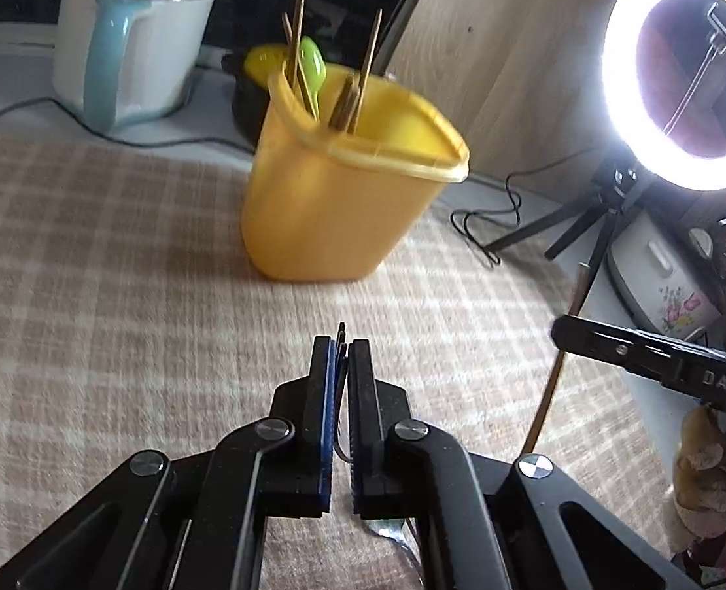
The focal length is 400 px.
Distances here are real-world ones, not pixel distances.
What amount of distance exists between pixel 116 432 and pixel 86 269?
0.119 metres

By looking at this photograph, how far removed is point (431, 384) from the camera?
12.68 inches

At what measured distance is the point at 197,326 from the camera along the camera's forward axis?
25.8 cm

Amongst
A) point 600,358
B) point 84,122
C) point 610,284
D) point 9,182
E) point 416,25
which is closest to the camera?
point 600,358

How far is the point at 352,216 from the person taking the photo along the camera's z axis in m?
0.268

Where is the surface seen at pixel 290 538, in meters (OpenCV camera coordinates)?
(-0.040, 0.144, 0.202)

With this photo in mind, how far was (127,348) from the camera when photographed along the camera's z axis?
22.3 centimetres

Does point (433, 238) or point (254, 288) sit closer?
point (254, 288)

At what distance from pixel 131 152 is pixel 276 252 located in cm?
18.8

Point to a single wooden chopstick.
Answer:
(549, 396)

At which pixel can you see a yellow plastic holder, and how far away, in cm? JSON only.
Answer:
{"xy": [337, 200], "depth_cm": 24.8}

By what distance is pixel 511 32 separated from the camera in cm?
46.1

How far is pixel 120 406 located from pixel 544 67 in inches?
26.81

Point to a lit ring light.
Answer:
(696,72)

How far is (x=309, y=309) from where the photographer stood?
1.027 feet

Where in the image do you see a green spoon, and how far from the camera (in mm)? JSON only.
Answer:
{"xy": [309, 63], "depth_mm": 256}

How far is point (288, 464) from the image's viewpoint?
0.249 feet

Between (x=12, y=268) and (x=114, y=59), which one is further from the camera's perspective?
(x=114, y=59)

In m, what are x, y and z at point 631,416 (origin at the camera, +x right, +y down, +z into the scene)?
(0.347, 0.167, 0.422)

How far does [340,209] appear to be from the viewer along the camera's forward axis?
25.7 cm

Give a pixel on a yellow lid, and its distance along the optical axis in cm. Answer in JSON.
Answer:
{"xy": [263, 61], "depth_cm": 35.9}

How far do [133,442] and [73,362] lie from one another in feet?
0.205
